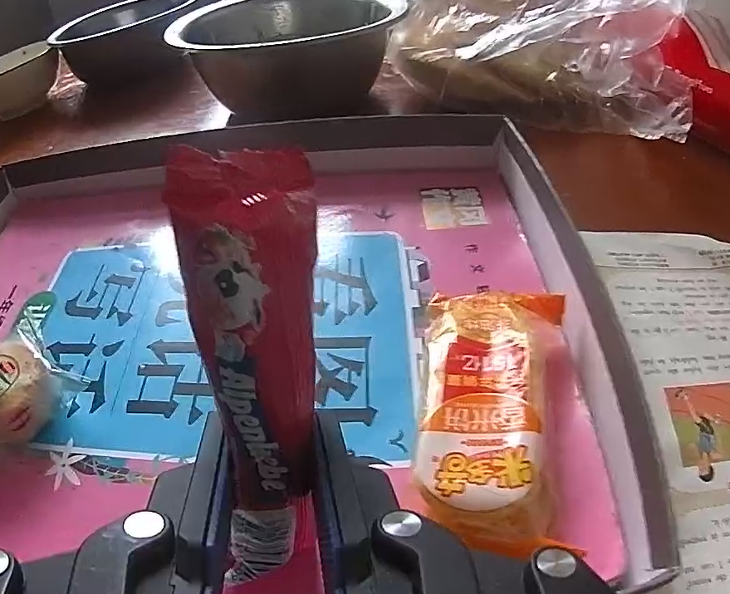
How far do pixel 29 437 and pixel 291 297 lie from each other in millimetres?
130

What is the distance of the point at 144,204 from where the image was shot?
25.4 cm

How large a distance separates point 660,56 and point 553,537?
0.276m

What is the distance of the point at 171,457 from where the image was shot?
0.153 meters

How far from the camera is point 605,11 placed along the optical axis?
210 mm

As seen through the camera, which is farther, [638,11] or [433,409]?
[638,11]

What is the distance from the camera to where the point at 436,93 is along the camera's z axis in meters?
0.335

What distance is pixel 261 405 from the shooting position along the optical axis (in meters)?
0.097

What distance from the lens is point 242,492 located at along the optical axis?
0.103 metres

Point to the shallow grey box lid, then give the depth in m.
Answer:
[556, 229], 0.199 m

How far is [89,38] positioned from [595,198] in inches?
17.00

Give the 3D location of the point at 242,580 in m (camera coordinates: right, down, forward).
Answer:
(-0.030, 0.077, 0.121)

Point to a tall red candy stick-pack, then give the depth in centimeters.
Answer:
(252,312), 9.1 centimeters

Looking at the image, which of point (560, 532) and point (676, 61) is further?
point (676, 61)

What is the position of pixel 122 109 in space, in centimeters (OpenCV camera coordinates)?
(-20.6, -16.6, 38.7)

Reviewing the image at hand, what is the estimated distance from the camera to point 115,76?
42.0 centimetres

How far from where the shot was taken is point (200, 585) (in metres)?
0.067

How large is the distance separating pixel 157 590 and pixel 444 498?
0.250 ft

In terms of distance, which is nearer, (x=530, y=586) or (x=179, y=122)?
(x=530, y=586)
